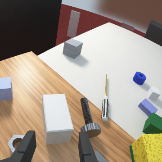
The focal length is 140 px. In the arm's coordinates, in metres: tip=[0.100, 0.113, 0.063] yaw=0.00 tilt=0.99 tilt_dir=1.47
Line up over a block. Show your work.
Block: pixel (56, 119)
Spot straight below the gripper: (53, 155)
Gap right in the picture ≈ -0.001 m
Gap up in the picture ≈ 0.034 m
Picture right, in the arm's axes = (cos(yaw), sin(yaw)) = (cos(0.00), sin(0.00)) = (1.000, 0.000)
Picture up, in the arm's axes = (-sin(yaw), cos(yaw)) = (0.000, 1.000)
Move = gap right × picture right + gap up × picture up = -0.001 × (1.000, 0.000) + 0.034 × (0.000, 1.000) = (-0.001, 0.034) m
Goal = tip + move = (0.100, 0.113) + (-0.001, 0.034) = (0.099, 0.147) m
Length of the move = √((-0.001)² + 0.034²) = 0.034 m
Lined up before the move (within 0.02 m)? 0.034 ≥ 0.02, so no
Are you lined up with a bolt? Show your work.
Bolt: pixel (90, 127)
Spot straight below the gripper: (53, 155)
Gap right in the picture ≈ 0.046 m
Gap up in the picture ≈ 0.033 m
Picture right, in the arm's axes = (cos(yaw), sin(yaw)) = (cos(0.00), sin(0.00)) = (1.000, 0.000)
Picture up, in the arm's axes = (-sin(yaw), cos(yaw)) = (0.000, 1.000)
Move = gap right × picture right + gap up × picture up = 0.046 × (1.000, 0.000) + 0.033 × (0.000, 1.000) = (0.046, 0.033) m
Goal = tip + move = (0.100, 0.113) + (0.046, 0.033) = (0.146, 0.146) m
Length of the move = √(0.046² + 0.033²) = 0.057 m
Lined up (within 0.02 m)? 0.057 ≥ 0.02, so no
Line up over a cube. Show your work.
Cube: pixel (3, 88)
Spot straight below the gripper: (53, 155)
Gap right in the picture ≈ -0.088 m
Gap up in the picture ≈ 0.085 m
Picture right, in the arm's axes = (cos(yaw), sin(yaw)) = (cos(0.00), sin(0.00)) = (1.000, 0.000)
Picture up, in the arm's axes = (-sin(yaw), cos(yaw)) = (0.000, 1.000)
Move = gap right × picture right + gap up × picture up = -0.088 × (1.000, 0.000) + 0.085 × (0.000, 1.000) = (-0.088, 0.085) m
Goal = tip + move = (0.100, 0.113) + (-0.088, 0.085) = (0.012, 0.198) m
Length of the move = √((-0.088)² + 0.085²) = 0.122 m
Lined up before the move (within 0.02 m)? 0.122 ≥ 0.02, so no
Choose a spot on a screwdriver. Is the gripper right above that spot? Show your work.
Screwdriver: pixel (105, 105)
Spot straight below the gripper: (53, 155)
Gap right in the picture ≈ 0.084 m
Gap up in the picture ≈ 0.090 m
Picture right, in the arm's axes = (cos(yaw), sin(yaw)) = (cos(0.00), sin(0.00)) = (1.000, 0.000)
Picture up, in the arm's axes = (-sin(yaw), cos(yaw)) = (0.000, 1.000)
Move = gap right × picture right + gap up × picture up = 0.084 × (1.000, 0.000) + 0.090 × (0.000, 1.000) = (0.084, 0.090) m
Goal = tip + move = (0.100, 0.113) + (0.084, 0.090) = (0.184, 0.203) m
Length of the move = √(0.084² + 0.090²) = 0.123 m
Lined up (within 0.02 m)? 0.123 ≥ 0.02, so no
